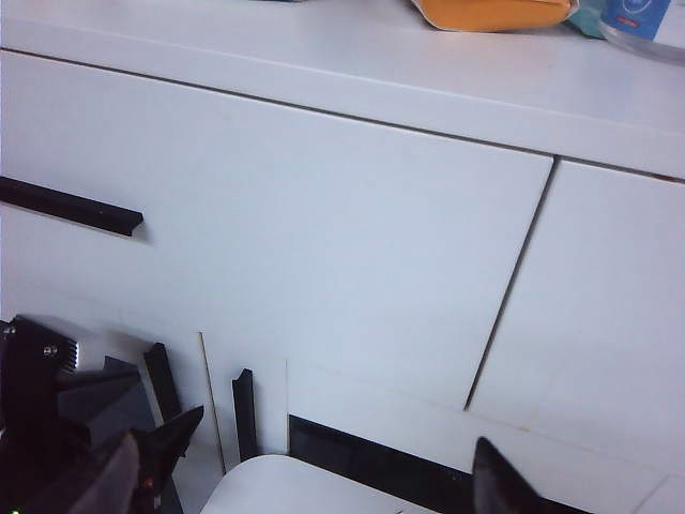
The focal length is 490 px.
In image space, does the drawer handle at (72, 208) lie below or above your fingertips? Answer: In the picture, the drawer handle at (72, 208) is above the fingertips.
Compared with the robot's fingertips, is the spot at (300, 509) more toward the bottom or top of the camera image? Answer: The spot at (300, 509) is closer to the bottom edge than the robot's fingertips.
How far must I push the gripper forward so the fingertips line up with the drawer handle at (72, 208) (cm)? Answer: 21.0 cm ahead.
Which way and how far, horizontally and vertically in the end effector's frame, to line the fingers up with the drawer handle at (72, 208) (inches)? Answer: The gripper should go 6.6 in to the left and 2.1 in down.
